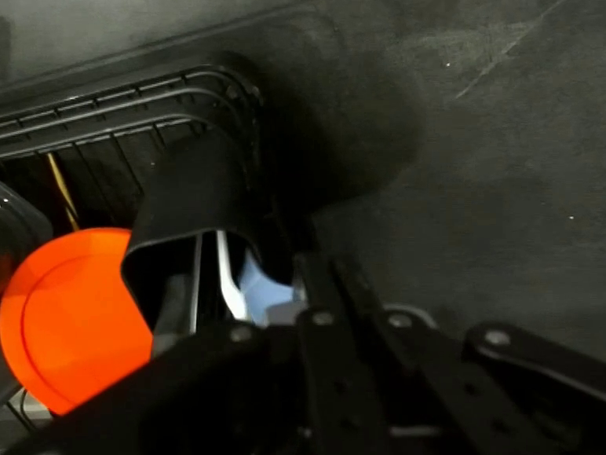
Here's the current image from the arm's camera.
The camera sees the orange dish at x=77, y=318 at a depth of 35.5 cm.
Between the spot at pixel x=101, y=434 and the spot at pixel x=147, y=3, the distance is 28.3 cm.
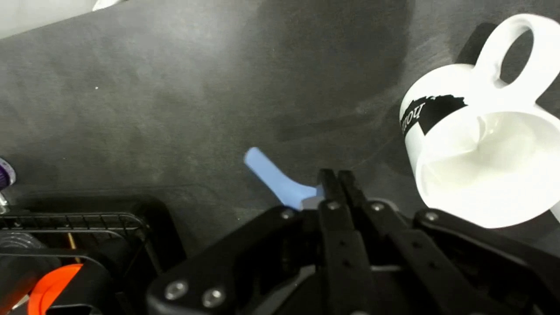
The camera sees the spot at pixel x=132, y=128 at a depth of 37.1 cm.
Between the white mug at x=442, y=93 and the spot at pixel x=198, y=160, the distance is 26.0 cm.
